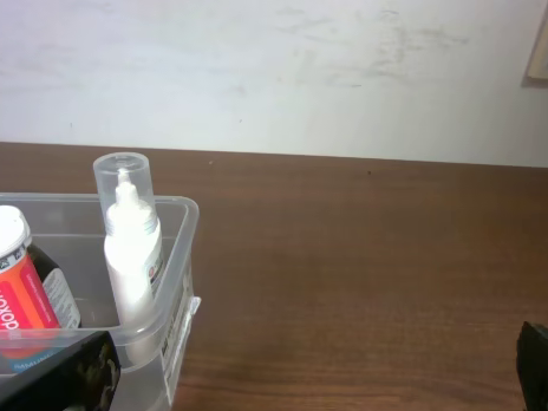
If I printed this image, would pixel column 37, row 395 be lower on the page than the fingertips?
Yes.
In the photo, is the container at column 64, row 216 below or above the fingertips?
Above.
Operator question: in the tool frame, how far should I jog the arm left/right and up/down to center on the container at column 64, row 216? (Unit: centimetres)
Left 17.6 cm and down 4.9 cm.
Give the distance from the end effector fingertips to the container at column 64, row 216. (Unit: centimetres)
About 25.7 cm.
